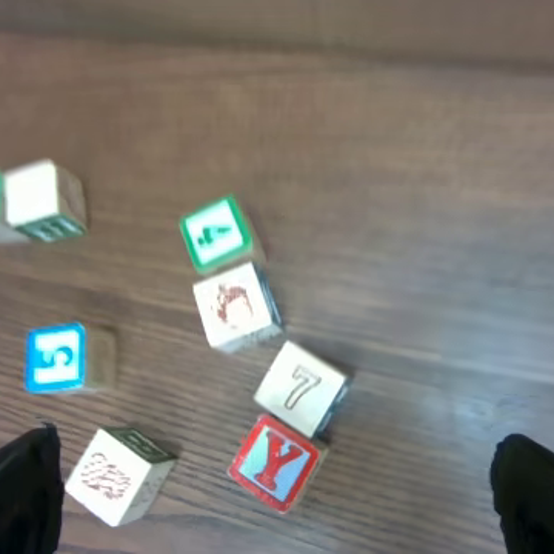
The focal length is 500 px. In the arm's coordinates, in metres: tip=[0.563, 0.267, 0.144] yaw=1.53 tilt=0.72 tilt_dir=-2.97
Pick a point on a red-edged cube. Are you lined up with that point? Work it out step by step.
Red-edged cube: pixel (279, 459)
Spot straight below the gripper: (344, 434)
Gap right in the picture ≈ -0.025 m
Gap up in the picture ≈ -0.010 m
Picture right, in the arm's axes = (cos(yaw), sin(yaw)) = (cos(1.53), sin(1.53)) = (0.041, 0.999)
Picture up, in the arm's axes = (-sin(yaw), cos(yaw)) = (-0.999, 0.041)
Move = gap right × picture right + gap up × picture up = -0.025 × (0.041, 0.999) + (-0.010) × (-0.999, 0.041) = (0.009, -0.025) m
Goal = tip + move = (0.563, 0.267) + (0.009, -0.025) = (0.572, 0.242) m
Length of the move = √(0.009² + (-0.025)²) = 0.027 m
Lined up (within 0.02 m)? 0.027 ≥ 0.02, so no
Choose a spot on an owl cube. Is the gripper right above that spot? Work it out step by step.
Owl cube: pixel (70, 363)
Spot straight below the gripper: (344, 434)
Gap right in the picture ≈ -0.126 m
Gap up in the picture ≈ 0.030 m
Picture right, in the arm's axes = (cos(yaw), sin(yaw)) = (cos(1.53), sin(1.53)) = (0.041, 0.999)
Picture up, in the arm's axes = (-sin(yaw), cos(yaw)) = (-0.999, 0.041)
Move = gap right × picture right + gap up × picture up = -0.126 × (0.041, 0.999) + 0.030 × (-0.999, 0.041) = (-0.035, -0.125) m
Goal = tip + move = (0.563, 0.267) + (-0.035, -0.125) = (0.528, 0.142) m
Length of the move = √((-0.035)² + (-0.125)²) = 0.130 m
Lined up (within 0.02 m)? 0.130 ≥ 0.02, so no
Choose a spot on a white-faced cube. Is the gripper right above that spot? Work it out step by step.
White-faced cube: pixel (125, 467)
Spot straight below the gripper: (344, 434)
Gap right in the picture ≈ -0.093 m
Gap up in the picture ≈ -0.015 m
Picture right, in the arm's axes = (cos(yaw), sin(yaw)) = (cos(1.53), sin(1.53)) = (0.041, 0.999)
Picture up, in the arm's axes = (-sin(yaw), cos(yaw)) = (-0.999, 0.041)
Move = gap right × picture right + gap up × picture up = -0.093 × (0.041, 0.999) + (-0.015) × (-0.999, 0.041) = (0.011, -0.094) m
Goal = tip + move = (0.563, 0.267) + (0.011, -0.094) = (0.574, 0.173) m
Length of the move = √(0.011² + (-0.094)²) = 0.095 m
Lined up (within 0.02 m)? 0.095 ≥ 0.02, so no
